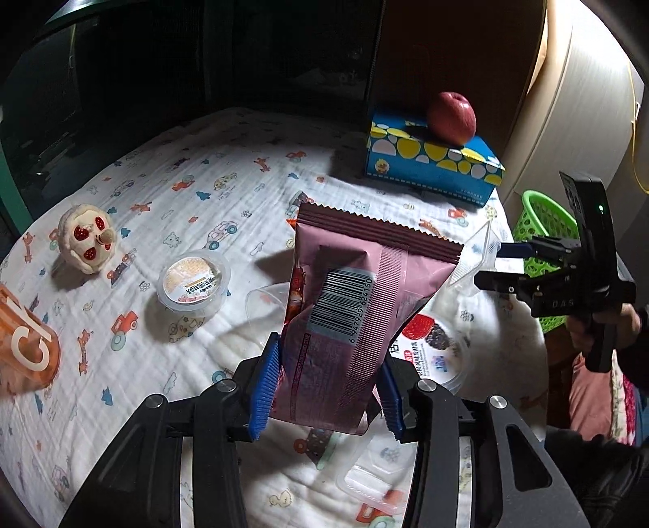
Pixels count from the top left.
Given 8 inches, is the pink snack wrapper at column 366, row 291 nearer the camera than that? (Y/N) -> Y
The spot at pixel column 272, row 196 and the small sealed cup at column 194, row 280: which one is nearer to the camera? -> small sealed cup at column 194, row 280
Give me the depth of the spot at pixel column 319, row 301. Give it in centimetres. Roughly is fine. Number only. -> 10
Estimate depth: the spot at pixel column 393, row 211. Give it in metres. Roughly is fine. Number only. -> 0.32
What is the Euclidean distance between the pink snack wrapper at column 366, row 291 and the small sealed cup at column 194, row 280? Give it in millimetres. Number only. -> 162
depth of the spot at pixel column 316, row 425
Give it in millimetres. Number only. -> 104
